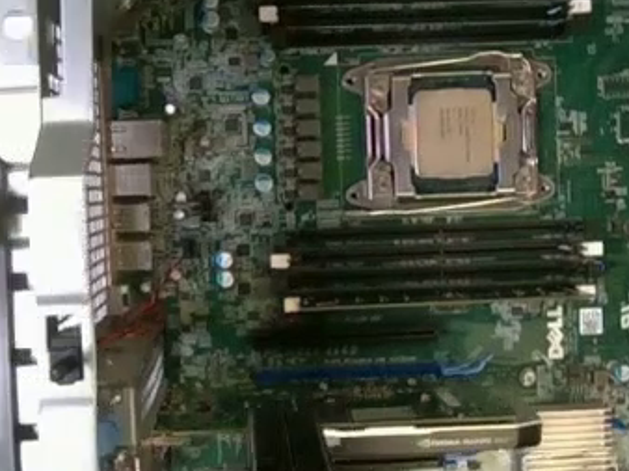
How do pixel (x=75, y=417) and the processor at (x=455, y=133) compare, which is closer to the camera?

pixel (x=75, y=417)

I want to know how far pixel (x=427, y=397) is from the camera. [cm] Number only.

32.4

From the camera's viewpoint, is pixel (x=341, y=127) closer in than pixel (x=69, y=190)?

no

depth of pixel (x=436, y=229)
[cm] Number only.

36.4

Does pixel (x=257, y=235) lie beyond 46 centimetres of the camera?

no

